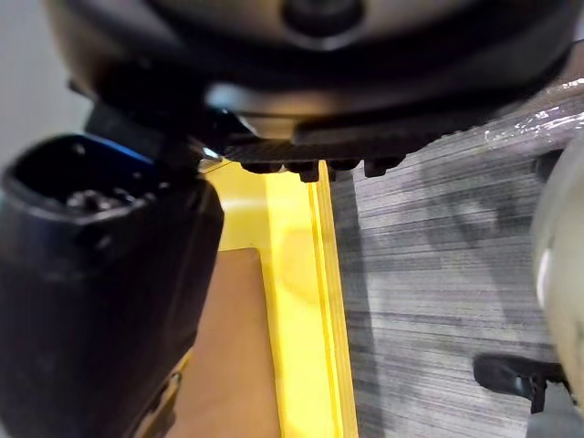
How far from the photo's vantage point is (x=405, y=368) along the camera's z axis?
0.687 meters

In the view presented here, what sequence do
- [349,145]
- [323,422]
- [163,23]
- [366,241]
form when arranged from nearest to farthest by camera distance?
[163,23], [349,145], [323,422], [366,241]

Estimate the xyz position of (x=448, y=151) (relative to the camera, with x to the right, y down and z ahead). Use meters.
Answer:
(0.327, -0.162, 0.607)

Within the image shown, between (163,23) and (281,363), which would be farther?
(281,363)

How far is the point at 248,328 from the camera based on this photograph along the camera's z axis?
0.644 m

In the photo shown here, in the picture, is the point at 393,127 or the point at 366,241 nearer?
the point at 393,127

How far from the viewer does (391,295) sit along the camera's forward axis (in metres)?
0.704

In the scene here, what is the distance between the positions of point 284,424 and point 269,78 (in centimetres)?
80.9

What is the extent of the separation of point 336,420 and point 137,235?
0.671 meters

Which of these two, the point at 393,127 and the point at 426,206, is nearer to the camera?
the point at 393,127

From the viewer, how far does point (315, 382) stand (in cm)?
60.7

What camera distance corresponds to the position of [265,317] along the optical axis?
2.253ft

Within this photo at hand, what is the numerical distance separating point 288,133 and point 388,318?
28.82 inches

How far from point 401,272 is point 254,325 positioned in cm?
38.1

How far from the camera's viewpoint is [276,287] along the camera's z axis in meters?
0.674

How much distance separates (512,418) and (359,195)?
572 millimetres

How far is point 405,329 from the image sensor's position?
0.682 metres

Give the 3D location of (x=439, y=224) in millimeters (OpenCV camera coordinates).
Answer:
(314, -1, 622)

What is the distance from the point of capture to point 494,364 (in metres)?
0.553

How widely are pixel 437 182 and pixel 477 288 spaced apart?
0.241 m

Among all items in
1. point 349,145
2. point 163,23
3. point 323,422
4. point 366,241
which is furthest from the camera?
point 366,241

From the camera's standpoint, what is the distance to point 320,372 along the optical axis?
0.595 metres

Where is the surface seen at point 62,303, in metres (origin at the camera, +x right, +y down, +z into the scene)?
(-0.044, 0.014, 0.051)
